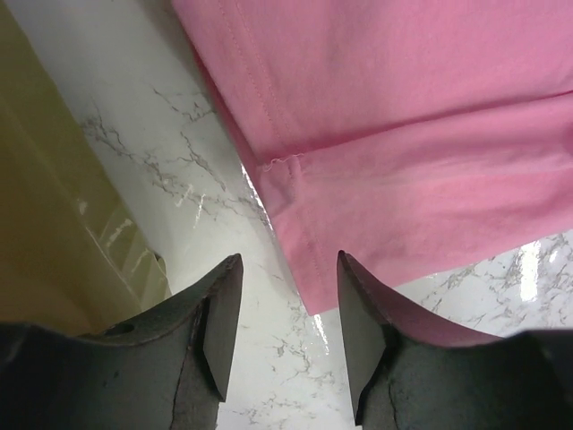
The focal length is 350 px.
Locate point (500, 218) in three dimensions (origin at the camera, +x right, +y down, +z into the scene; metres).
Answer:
(0.134, 0.001, 0.223)

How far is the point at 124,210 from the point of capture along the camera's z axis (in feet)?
0.591

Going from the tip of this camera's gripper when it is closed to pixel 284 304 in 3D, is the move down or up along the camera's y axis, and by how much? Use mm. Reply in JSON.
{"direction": "down", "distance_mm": 41}

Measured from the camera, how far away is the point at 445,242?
0.744 ft

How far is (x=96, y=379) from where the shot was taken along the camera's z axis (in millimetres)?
45

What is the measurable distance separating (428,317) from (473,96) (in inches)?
5.69

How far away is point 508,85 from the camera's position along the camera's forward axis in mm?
179

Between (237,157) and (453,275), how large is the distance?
6.75 inches

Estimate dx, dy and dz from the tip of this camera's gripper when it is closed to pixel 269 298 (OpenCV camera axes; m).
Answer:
(-0.013, 0.037, 0.087)

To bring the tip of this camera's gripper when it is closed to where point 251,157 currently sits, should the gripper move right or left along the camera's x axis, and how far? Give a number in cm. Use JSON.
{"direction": "left", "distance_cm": 1.9}

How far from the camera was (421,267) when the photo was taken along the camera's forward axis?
9.18 inches

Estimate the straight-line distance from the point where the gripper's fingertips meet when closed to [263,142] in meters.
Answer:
0.058

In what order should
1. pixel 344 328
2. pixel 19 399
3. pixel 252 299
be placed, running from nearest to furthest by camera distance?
pixel 19 399 → pixel 344 328 → pixel 252 299

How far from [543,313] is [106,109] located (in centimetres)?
33.9

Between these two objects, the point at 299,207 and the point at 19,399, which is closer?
the point at 19,399

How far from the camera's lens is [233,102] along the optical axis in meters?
0.156

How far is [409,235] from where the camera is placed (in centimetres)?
22.1

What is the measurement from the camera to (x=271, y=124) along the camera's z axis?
6.56 inches

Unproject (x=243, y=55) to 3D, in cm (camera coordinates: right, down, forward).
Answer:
(-2.1, -7.1, 15.4)

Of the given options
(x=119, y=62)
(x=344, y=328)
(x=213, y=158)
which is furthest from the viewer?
(x=213, y=158)

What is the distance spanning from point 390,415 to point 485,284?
0.220 m

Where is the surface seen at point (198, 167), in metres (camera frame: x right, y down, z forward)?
(-0.048, -0.026, 0.182)

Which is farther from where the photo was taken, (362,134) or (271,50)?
(362,134)

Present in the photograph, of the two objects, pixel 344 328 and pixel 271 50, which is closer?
pixel 344 328

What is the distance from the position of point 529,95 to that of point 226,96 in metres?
0.157

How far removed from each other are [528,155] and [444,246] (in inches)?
2.82

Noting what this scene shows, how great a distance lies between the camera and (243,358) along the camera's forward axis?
266 millimetres
